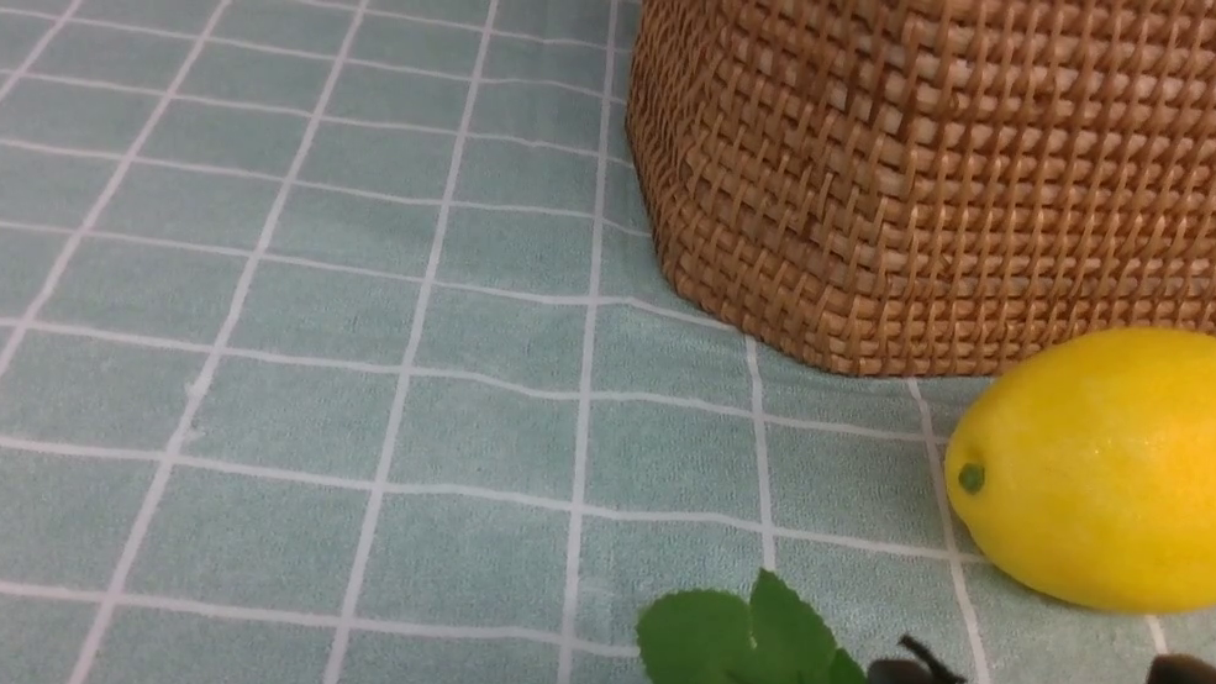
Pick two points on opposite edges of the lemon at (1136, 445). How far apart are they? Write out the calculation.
Physical span ≈ 6.3 cm
Edges: (1136, 327), (1136, 613)
Apparent span = 613 - 327 = 286 px
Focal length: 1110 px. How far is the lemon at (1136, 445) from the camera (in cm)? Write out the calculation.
Depth = focal length · physical span / apparent span = 1110 · 6.3 / 286 = 24.5 cm
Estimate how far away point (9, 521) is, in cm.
24.3
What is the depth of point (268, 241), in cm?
32.4
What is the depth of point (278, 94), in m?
0.380
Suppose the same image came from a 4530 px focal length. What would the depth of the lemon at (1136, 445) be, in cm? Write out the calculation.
Depth = focal length · physical span / apparent span = 4530 · 6.3 / 286 = 99.8 cm
